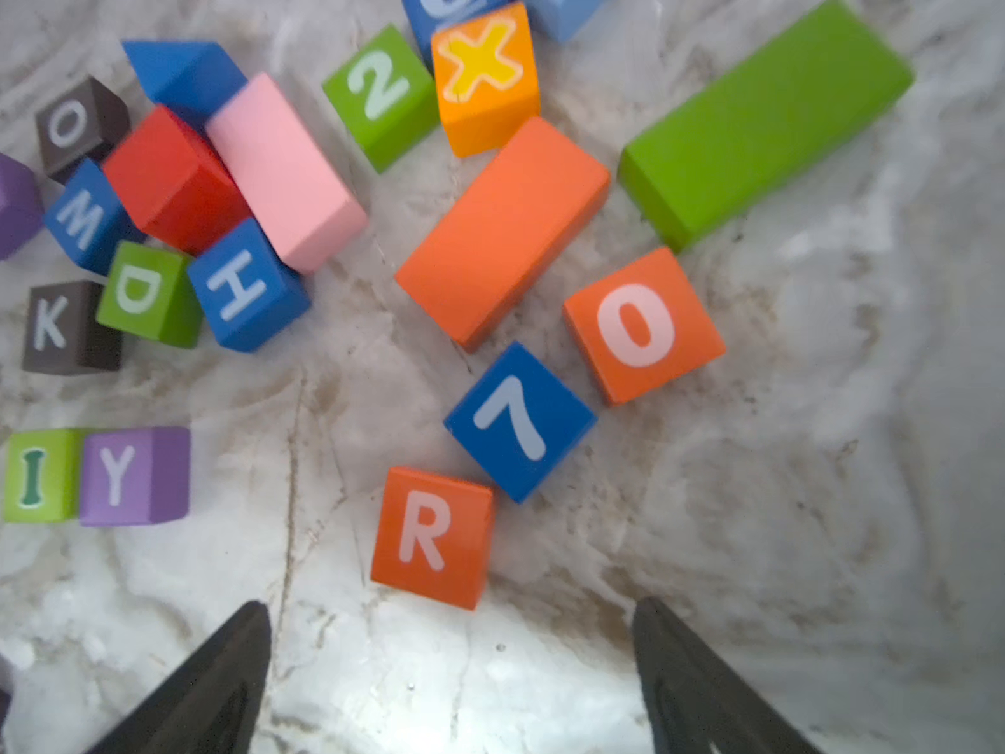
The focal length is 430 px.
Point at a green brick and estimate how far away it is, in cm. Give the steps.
Location: (400, 104)
Edges: (348, 129), (424, 66)
Size in pixels = sqrt((424 - 348)^2 + (129 - 66)^2) = 99 px
True size: about 2.9 cm
Depth = focal length * true size / size in pixels = 430 * 2.9 / 99 = 12.6 cm
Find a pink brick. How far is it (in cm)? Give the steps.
Location: (311, 216)
Edges: (229, 101), (335, 254)
Size in pixels = sqrt((335 - 229)^2 + (254 - 101)^2) = 186 px
True size: about 6.2 cm
Depth = focal length * true size / size in pixels = 430 * 6.2 / 186 = 14.3 cm
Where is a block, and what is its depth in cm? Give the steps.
Location: (824, 77)
Edges: (727, 73), (798, 171)
Size in pixels = sqrt((798 - 727)^2 + (171 - 73)^2) = 121 px
True size: about 2.9 cm
Depth = focal length * true size / size in pixels = 430 * 2.9 / 121 = 10.3 cm
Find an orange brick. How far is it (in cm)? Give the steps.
Location: (637, 319)
Edges: (586, 357), (697, 298)
Size in pixels = sqrt((697 - 586)^2 + (357 - 298)^2) = 126 px
True size: about 3.0 cm
Depth = focal length * true size / size in pixels = 430 * 3.0 / 126 = 10.2 cm
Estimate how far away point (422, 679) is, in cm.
12.4
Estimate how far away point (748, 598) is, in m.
0.11
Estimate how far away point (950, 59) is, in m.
0.11
